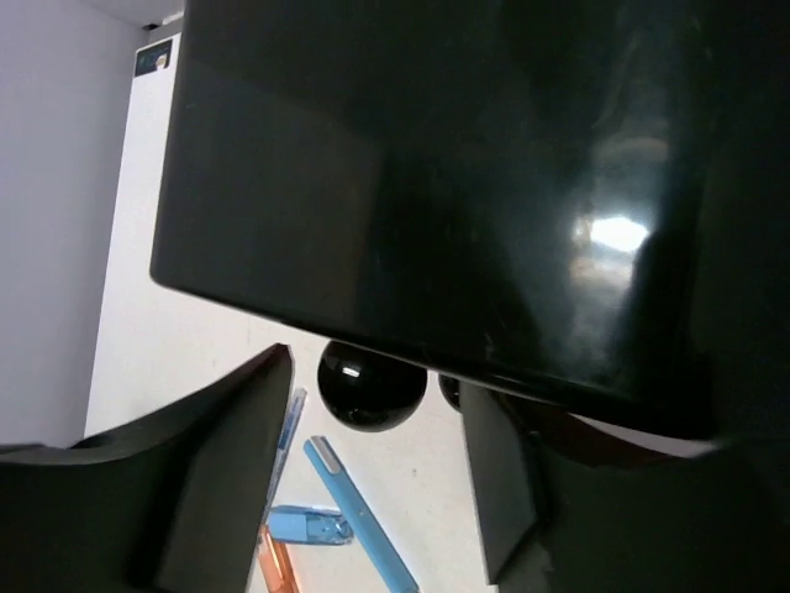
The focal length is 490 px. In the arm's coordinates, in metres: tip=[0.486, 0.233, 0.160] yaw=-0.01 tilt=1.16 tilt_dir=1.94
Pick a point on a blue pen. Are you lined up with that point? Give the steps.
Blue pen: at (325, 460)
Going straight down, the gripper lands at: (374, 357)
Gap right in the picture ~ -0.170 m
Gap up in the picture ~ -0.070 m
Picture right, in the arm's axes = (cos(yaw), sin(yaw)) = (cos(-0.01), sin(-0.01)) = (1.000, -0.010)
Picture up, in the arm's axes = (-sin(yaw), cos(yaw)) = (0.010, 1.000)
Move = gap right * picture right + gap up * picture up = -0.170 * (1.000, -0.010) + (-0.070) * (0.010, 1.000) = (-0.171, -0.068) m
Goal = tip + move = (0.486, 0.233) + (-0.171, -0.068) = (0.315, 0.165) m
Distance to move = sqrt((-0.171)**2 + (-0.068)**2) = 0.184 m
Lined up (within 0.02 m)? 0.184 >= 0.02, so no
